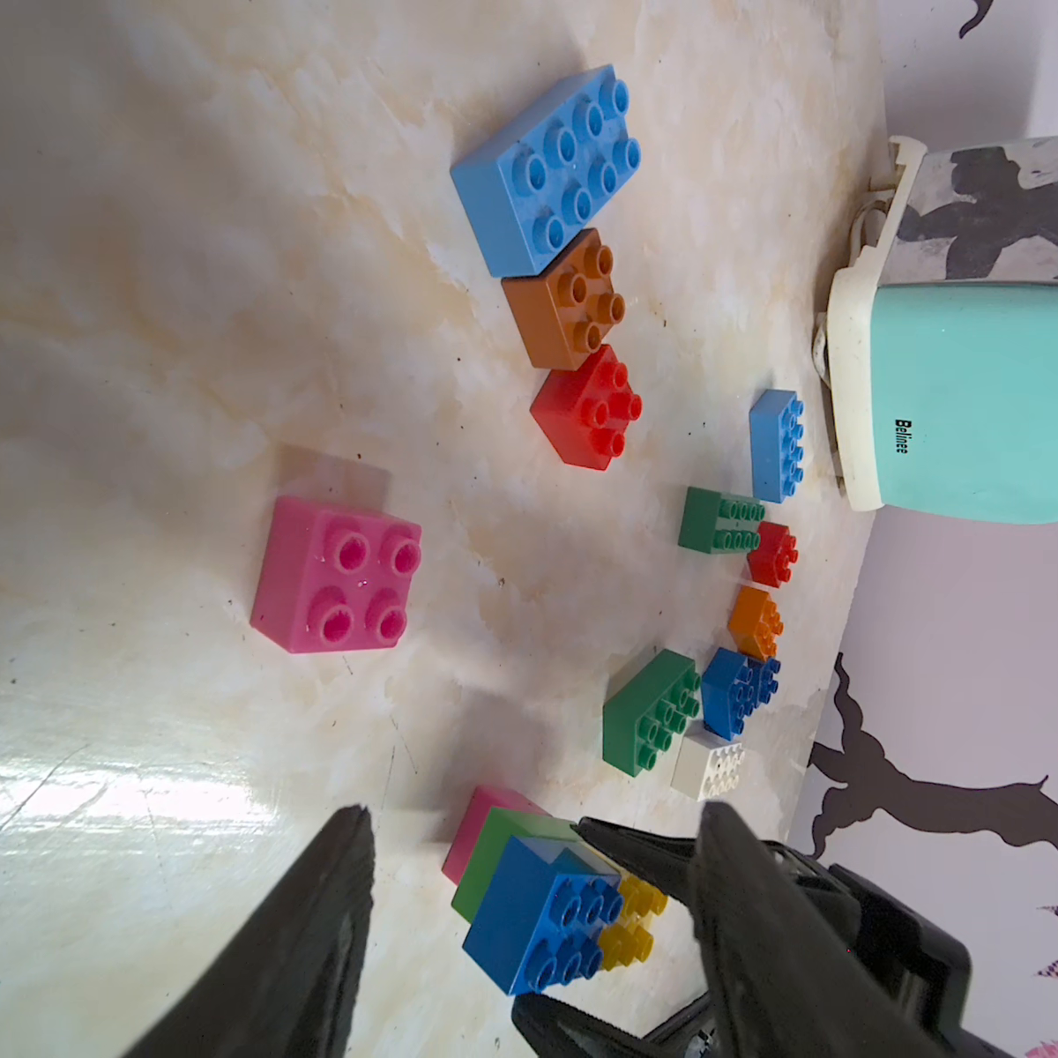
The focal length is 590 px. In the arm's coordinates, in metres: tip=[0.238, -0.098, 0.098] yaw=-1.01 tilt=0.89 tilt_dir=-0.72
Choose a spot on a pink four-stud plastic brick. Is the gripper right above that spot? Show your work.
Pink four-stud plastic brick: at (333, 577)
Spot straight below the gripper: (268, 669)
Error right in the image: about 0.009 m
Error up in the image: about 0.025 m
Image right, in the arm's axes = (cos(yaw), sin(yaw)) = (cos(-1.01), sin(-1.01)) = (0.532, -0.847)
Image up, in the arm's axes = (-sin(yaw), cos(yaw)) = (0.847, 0.532)
Move = error right * image right + error up * image up = 0.009 * (0.532, -0.847) + 0.025 * (0.847, 0.532) = (0.026, 0.006) m
New position = tip + move = (0.238, -0.098) + (0.026, 0.006) = (0.264, -0.092) m
Length of the move = sqrt(0.026^2 + 0.006^2) = 0.027 m
Lined up (within 0.02 m)? 0.027 >= 0.02, so no
